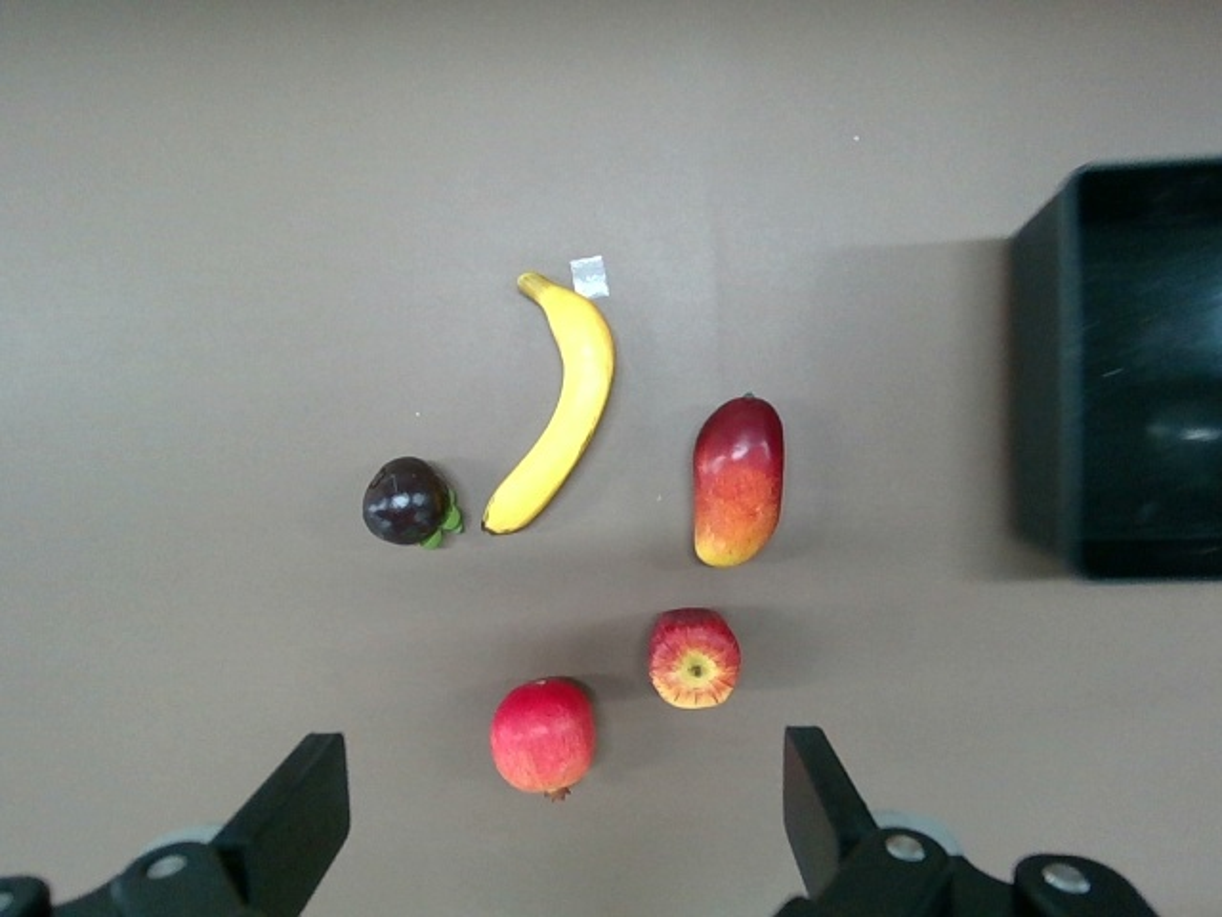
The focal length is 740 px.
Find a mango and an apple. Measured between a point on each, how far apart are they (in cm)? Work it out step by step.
Mango: pixel (737, 480), depth ~ 49.8 cm
Apple: pixel (694, 660), depth ~ 50.8 cm
Gap in the image plane ~ 12.7 cm
Depth gap = 50.8 - 49.8 = 1.0 cm
Straight-line distance = sqrt(gap in the image plane**2 + depth gap**2) = sqrt(12.7**2 + 1.0**2) = 12.7 cm
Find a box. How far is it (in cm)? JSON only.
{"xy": [1129, 363], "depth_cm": 53.3}
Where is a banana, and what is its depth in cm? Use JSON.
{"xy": [558, 411], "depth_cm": 52.9}
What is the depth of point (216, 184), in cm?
53.8
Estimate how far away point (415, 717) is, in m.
0.580
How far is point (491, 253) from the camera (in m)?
0.539
